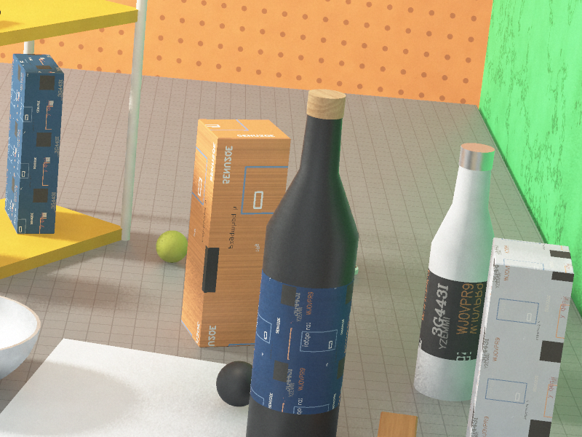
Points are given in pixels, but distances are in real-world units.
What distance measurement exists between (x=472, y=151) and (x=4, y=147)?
86.8 centimetres

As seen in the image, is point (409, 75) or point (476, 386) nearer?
point (476, 386)

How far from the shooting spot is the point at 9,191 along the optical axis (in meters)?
1.986

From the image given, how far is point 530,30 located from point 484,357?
3.446 feet

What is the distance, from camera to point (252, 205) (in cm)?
169.3

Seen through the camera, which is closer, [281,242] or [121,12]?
[281,242]

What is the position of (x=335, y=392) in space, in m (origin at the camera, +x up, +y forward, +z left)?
(-0.143, 1.508, -0.036)

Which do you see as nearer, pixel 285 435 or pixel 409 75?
pixel 285 435

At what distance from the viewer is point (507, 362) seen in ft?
4.633

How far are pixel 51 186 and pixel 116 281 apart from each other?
0.458 feet

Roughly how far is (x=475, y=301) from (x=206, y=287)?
25.5 centimetres

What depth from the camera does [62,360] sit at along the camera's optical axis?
5.446 ft

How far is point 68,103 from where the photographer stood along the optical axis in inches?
99.81

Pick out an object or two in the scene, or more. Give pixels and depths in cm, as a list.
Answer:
- ball (172, 246): 192.5 cm

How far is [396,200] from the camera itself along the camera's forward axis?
7.366 ft

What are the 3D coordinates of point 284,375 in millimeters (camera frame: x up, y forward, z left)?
(-128, 1488, 6)

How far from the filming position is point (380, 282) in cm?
194.9

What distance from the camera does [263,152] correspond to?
1680 millimetres
